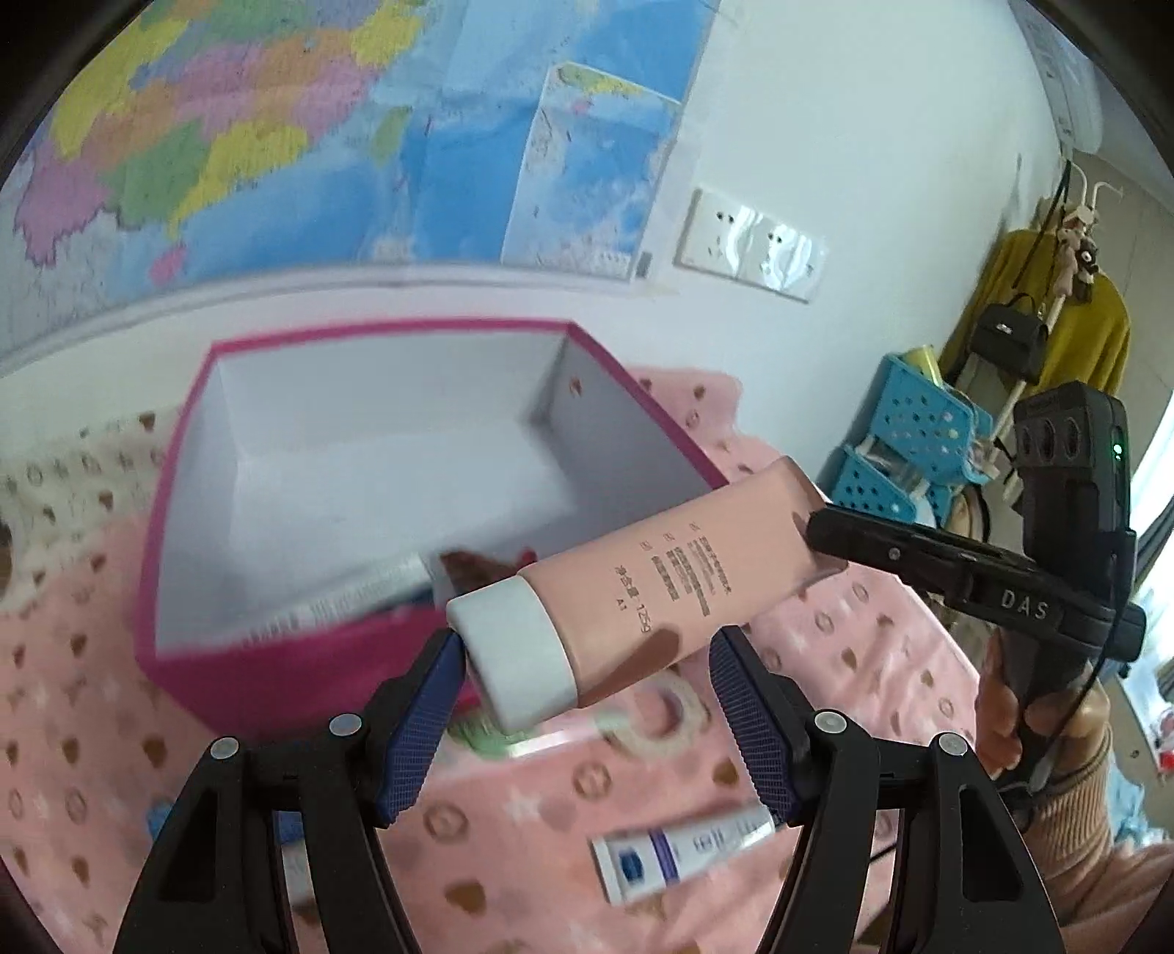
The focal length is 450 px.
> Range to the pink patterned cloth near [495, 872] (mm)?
162
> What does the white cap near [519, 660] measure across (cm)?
2.4
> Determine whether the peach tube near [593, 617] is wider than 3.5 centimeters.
Yes.
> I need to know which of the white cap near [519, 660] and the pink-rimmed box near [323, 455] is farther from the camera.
pink-rimmed box
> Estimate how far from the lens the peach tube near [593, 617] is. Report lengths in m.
0.129
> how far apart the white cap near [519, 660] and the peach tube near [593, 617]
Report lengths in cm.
2.7
